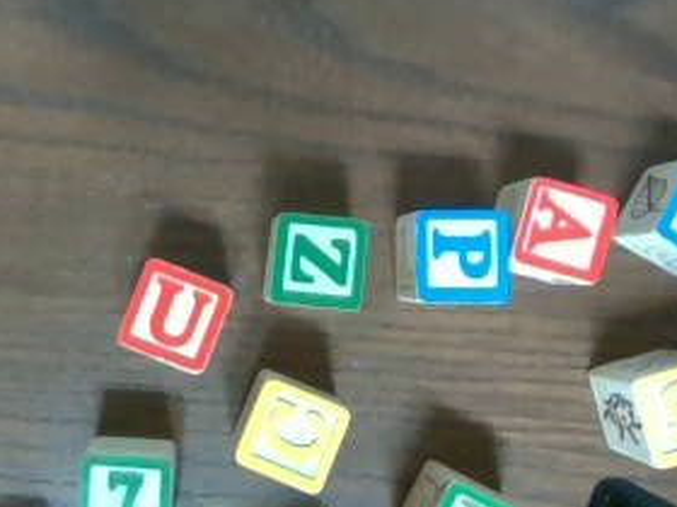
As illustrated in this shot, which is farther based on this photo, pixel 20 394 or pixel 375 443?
pixel 375 443

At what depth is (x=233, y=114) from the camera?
28.7 cm

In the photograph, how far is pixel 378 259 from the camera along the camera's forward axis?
294 mm

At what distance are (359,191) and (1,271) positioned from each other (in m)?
0.134

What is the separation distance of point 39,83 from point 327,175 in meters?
0.111

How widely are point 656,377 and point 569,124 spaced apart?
94mm

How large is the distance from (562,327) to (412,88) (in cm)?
10.2

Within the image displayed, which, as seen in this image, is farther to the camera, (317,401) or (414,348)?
(414,348)

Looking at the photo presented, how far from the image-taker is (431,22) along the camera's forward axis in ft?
0.984

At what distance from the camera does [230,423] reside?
0.283 meters

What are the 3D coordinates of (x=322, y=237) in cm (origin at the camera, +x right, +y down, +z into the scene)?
(-0.6, -0.5, 26.0)

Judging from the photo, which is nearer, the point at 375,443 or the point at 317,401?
the point at 317,401

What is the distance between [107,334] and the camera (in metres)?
0.276

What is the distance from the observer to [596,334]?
12.04 inches

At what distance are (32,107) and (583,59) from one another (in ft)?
0.668

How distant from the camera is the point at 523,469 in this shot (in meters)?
0.300

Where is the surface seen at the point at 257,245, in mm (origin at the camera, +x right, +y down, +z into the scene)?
(-30, -3, 286)

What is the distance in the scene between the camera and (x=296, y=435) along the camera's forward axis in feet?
0.840

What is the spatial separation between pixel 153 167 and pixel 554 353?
0.160m

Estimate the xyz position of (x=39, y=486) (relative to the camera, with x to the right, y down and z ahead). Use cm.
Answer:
(-10.8, 8.5, 27.0)

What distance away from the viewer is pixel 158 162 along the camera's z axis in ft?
0.923
